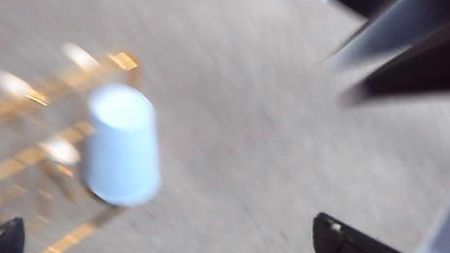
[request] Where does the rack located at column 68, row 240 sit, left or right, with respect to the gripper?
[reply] left
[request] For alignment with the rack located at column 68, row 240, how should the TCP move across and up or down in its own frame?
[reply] 11.4cm left, then 20.5cm down
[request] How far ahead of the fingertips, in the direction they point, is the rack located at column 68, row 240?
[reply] 30.7cm
